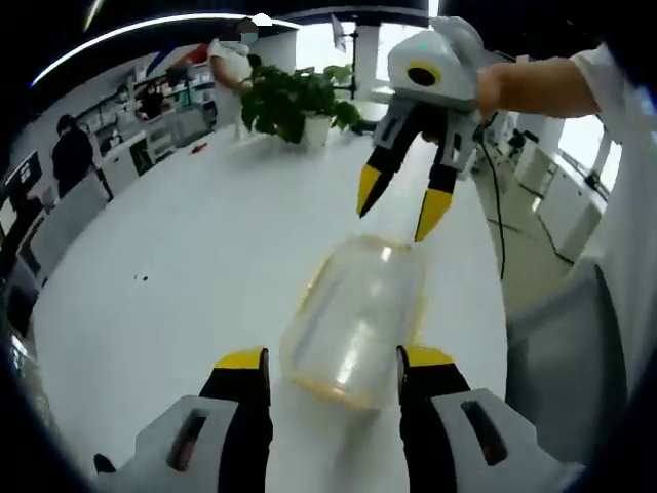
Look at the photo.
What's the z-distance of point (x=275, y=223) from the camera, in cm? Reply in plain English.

Point (x=275, y=223) appears at a camera distance of 38.7cm.

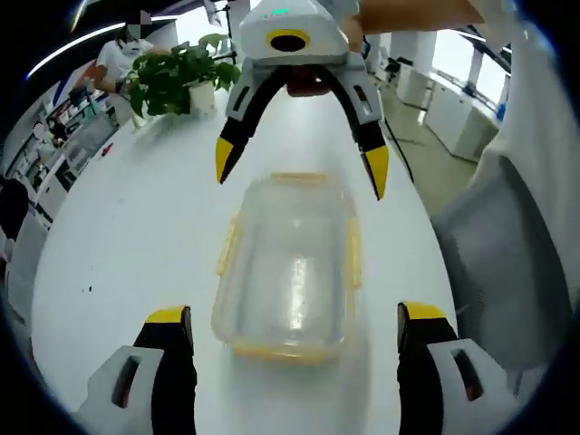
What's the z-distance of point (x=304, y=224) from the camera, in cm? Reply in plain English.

Point (x=304, y=224) appears at a camera distance of 25.9cm.

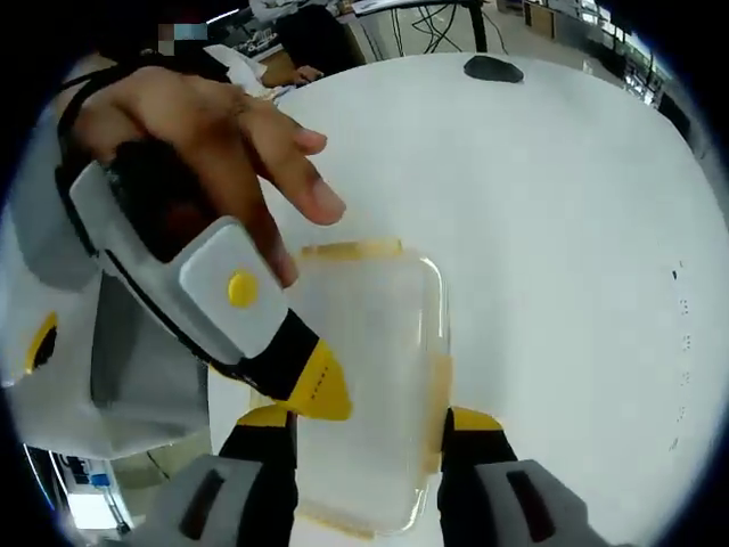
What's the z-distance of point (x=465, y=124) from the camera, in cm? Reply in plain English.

Point (x=465, y=124) appears at a camera distance of 22.0cm.

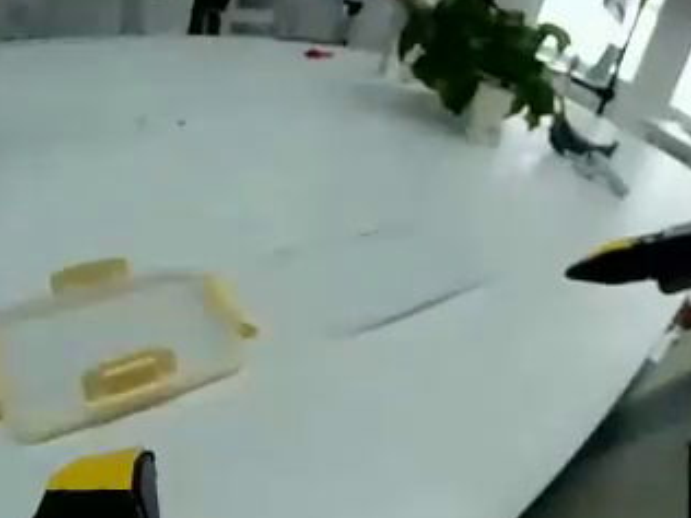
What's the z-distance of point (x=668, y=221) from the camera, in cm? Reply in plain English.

Point (x=668, y=221) appears at a camera distance of 79.7cm.

